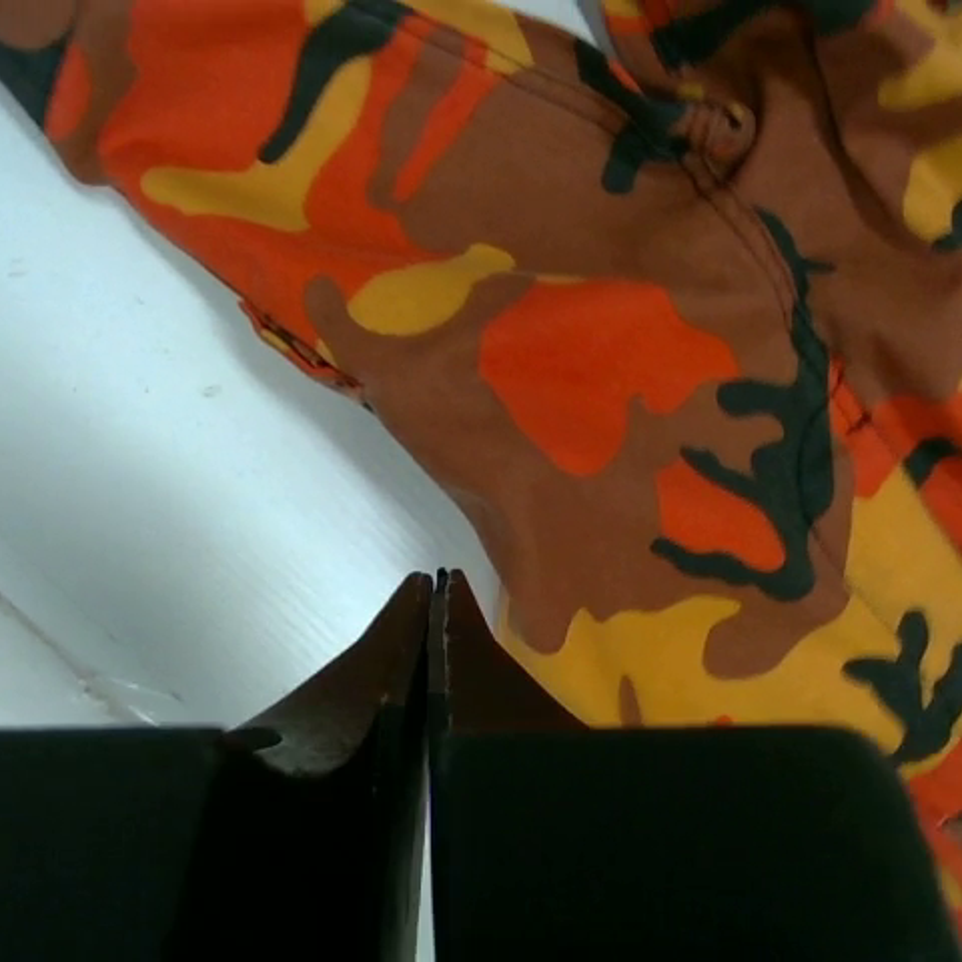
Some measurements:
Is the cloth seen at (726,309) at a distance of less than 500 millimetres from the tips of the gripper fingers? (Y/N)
Y
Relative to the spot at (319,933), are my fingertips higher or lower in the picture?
higher
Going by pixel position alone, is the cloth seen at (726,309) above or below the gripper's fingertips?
above
